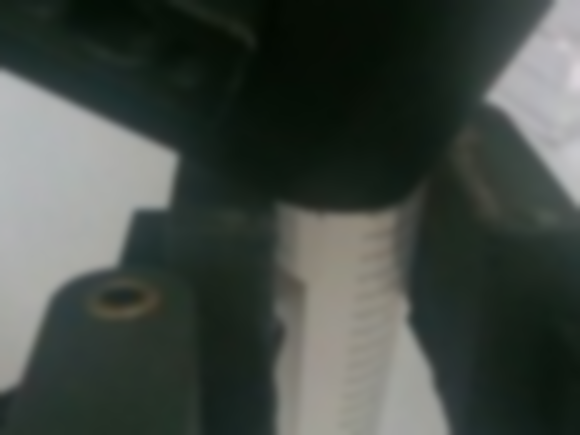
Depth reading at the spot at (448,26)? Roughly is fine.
3 inches.
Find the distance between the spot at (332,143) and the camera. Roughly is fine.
4 inches.
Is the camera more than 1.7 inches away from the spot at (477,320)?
Yes.
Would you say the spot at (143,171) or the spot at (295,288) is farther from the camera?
The spot at (143,171).
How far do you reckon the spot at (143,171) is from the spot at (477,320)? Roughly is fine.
7 inches.
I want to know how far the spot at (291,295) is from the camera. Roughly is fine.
4 inches.
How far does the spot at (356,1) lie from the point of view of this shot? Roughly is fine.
3 inches.
